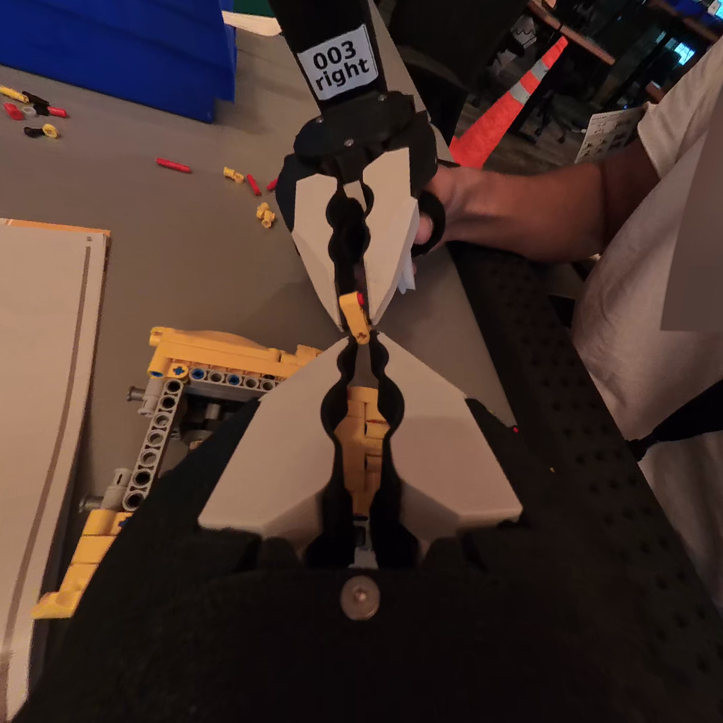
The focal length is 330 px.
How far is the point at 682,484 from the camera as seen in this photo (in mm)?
252

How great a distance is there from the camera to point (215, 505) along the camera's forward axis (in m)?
0.067

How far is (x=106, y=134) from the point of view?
0.896ft

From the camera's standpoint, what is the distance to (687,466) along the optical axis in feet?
0.811

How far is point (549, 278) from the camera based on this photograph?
44.9 centimetres

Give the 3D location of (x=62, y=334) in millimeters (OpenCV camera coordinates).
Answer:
(-163, -14, 185)

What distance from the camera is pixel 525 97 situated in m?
1.832

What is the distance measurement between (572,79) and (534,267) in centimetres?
396.1

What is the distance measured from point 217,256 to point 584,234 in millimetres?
365

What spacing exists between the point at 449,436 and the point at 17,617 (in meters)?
0.158

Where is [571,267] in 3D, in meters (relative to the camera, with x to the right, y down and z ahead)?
(0.309, -0.137, 0.484)

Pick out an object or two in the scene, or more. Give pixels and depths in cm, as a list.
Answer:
- small yellow connector (354,316): 13.8 cm
- blue bin (101,37): 26.3 cm
- orange traffic cone (511,105): 186.8 cm

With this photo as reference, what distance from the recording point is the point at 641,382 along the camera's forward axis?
11.15 inches

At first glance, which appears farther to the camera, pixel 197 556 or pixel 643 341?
pixel 643 341

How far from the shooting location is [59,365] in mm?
176

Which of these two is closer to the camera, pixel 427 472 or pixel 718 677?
pixel 427 472

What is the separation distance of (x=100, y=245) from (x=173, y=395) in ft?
0.462

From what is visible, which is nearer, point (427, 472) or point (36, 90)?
point (427, 472)
